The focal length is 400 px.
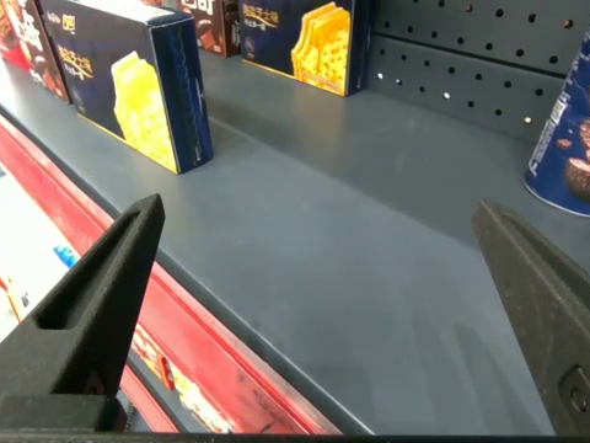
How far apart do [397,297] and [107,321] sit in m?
0.168

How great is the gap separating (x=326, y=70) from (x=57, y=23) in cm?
24.2

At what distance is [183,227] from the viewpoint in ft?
0.844

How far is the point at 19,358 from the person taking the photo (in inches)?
2.67

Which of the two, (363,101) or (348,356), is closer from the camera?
(348,356)

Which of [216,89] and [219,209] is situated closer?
[219,209]

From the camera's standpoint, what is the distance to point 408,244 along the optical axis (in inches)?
9.86

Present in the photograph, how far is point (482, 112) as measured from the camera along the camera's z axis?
1.195 ft

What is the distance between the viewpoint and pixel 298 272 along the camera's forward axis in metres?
0.230

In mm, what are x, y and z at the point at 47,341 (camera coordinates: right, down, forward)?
(-44, 21, 71)

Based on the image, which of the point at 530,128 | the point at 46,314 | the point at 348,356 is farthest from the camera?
the point at 530,128

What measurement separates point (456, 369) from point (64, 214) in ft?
0.987

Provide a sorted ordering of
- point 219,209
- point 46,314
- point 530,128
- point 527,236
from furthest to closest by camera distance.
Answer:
point 530,128
point 219,209
point 527,236
point 46,314

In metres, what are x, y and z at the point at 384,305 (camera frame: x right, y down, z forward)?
(0.048, 0.045, 0.214)

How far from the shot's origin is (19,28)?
1.267ft

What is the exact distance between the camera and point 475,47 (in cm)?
34.3

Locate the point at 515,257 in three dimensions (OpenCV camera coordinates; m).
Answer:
(0.055, 0.009, 0.100)

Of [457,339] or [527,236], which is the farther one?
[457,339]

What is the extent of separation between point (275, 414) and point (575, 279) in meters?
0.138

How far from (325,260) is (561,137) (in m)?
0.182

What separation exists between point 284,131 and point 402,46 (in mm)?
147

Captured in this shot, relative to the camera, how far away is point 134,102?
0.938 feet

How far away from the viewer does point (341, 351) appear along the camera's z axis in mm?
192
